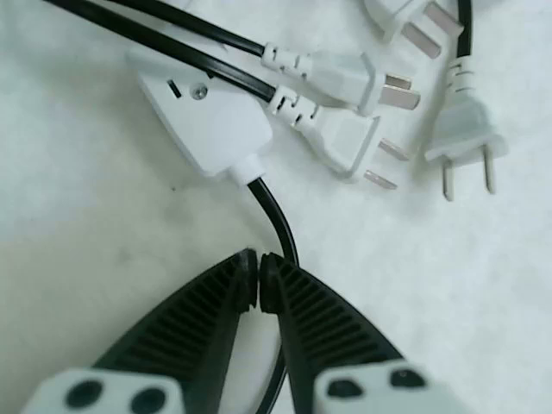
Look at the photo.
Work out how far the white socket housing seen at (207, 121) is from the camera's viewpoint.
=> 11.9 cm.
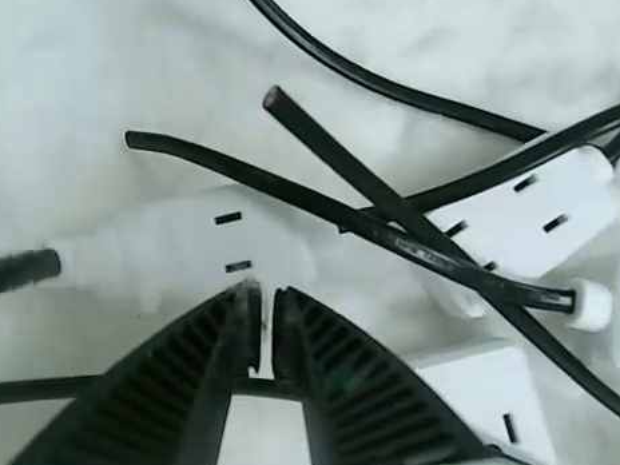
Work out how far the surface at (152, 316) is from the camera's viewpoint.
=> 15.9 cm.
